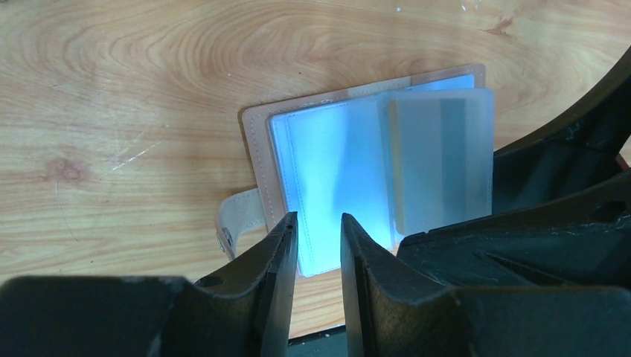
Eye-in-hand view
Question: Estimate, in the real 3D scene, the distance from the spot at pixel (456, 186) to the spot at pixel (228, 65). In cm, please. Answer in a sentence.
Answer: The actual distance between the spot at pixel (456, 186) and the spot at pixel (228, 65) is close to 12.2cm.

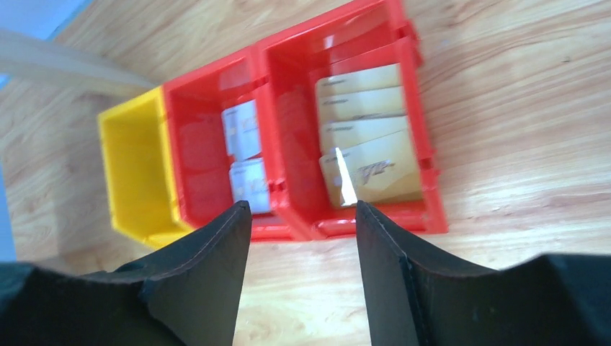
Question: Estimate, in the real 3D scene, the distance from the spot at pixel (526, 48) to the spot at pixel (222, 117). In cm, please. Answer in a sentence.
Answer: The actual distance between the spot at pixel (526, 48) and the spot at pixel (222, 117) is close to 30.3cm.

